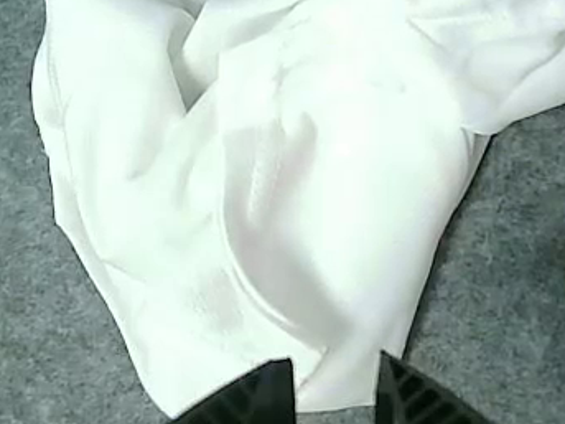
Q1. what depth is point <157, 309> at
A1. 0.220 m

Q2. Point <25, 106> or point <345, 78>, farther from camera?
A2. point <25, 106>

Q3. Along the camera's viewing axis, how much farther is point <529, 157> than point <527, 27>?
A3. 0.034 m

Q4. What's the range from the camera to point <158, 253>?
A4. 0.215 m

